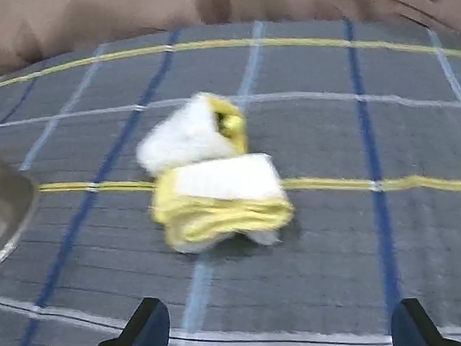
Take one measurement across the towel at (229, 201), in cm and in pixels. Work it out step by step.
Physical span ~ 7.4 cm
Edge pixels: (151, 210), (285, 196)
Span in pixels = sqrt((285 - 151)**2 + (210 - 196)**2) = 135 px
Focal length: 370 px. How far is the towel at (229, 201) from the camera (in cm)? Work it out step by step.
Distance = focal length * physical span / span in pixels = 370 * 7.4 / 135 = 20.3 cm
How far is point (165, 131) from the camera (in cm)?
23.4
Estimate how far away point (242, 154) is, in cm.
25.2
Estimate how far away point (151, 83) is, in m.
0.362
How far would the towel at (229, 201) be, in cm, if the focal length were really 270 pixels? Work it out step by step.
Distance = focal length * physical span / span in pixels = 270 * 7.4 / 135 = 14.8 cm
